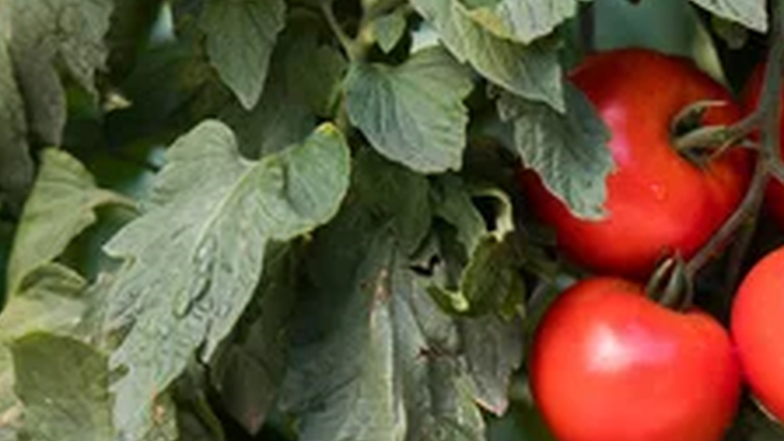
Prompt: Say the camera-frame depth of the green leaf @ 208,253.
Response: Around 0.991 m.

